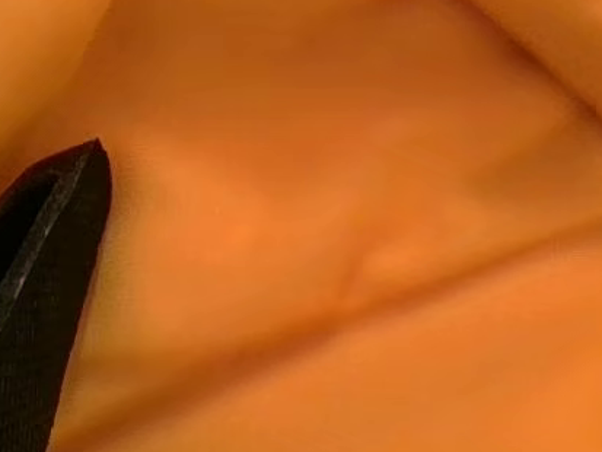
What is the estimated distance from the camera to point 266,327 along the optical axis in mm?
136

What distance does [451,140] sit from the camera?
0.144 meters

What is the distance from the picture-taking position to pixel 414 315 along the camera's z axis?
0.463 feet

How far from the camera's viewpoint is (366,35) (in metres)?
0.140

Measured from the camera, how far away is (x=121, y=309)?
0.131 meters

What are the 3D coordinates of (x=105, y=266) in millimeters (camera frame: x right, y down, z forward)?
(-26, 5, 131)

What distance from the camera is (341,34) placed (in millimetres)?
139

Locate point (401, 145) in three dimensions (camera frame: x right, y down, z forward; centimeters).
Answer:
(1.6, -1.2, 14.3)

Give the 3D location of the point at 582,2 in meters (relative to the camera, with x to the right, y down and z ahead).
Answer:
(0.041, -0.032, 0.133)

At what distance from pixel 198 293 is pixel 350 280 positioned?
0.023m

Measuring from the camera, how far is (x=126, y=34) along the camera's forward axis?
0.133 m

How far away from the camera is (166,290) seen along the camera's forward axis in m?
0.132

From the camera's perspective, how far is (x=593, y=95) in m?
0.142
